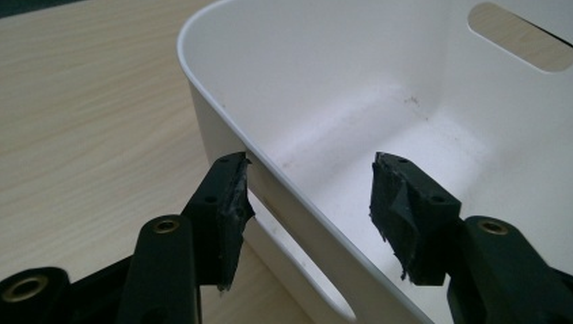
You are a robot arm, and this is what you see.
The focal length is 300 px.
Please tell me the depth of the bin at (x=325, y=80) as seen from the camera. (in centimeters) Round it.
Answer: 27 cm
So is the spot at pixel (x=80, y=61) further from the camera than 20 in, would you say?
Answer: Nope
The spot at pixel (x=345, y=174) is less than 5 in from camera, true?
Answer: Nope
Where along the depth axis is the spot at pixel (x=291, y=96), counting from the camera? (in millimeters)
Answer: 256 mm
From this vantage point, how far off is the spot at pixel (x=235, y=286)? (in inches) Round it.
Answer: 8 in
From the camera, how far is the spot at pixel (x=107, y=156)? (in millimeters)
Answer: 253 mm
